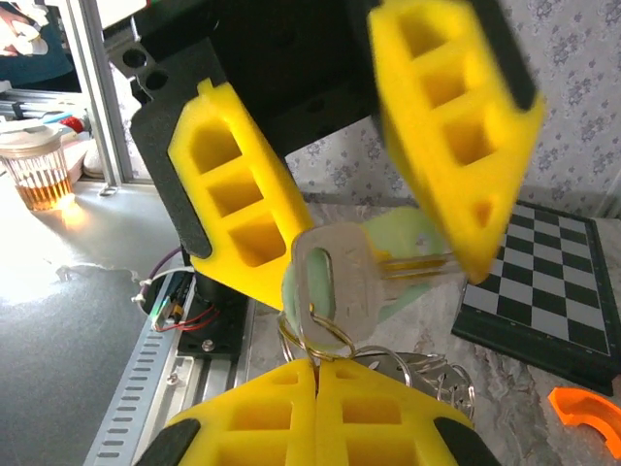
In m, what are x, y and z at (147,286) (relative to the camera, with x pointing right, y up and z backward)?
(-0.218, -0.071, -0.501)

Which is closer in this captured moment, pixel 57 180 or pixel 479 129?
pixel 479 129

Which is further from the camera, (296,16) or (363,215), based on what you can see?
(363,215)

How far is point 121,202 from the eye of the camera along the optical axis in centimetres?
67.4

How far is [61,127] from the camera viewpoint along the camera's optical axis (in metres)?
0.82

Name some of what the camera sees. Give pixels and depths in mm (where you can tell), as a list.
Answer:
- keyring (312, 337)
- keys (331, 277): 79 mm

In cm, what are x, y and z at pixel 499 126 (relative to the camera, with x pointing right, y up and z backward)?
(3.9, 2.2, -7.8)

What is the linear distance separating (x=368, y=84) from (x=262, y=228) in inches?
2.92

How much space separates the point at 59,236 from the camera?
582mm

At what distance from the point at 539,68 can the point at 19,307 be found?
86.1cm

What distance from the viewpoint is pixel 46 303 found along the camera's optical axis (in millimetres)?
471

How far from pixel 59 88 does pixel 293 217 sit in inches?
53.02

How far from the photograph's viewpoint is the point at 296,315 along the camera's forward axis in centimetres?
7.7

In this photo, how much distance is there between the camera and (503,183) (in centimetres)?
7.7

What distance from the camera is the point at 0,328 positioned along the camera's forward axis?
43.4 cm

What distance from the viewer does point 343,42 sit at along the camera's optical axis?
11.4 centimetres

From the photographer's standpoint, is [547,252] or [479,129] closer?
[479,129]

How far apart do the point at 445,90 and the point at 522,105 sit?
1.6cm
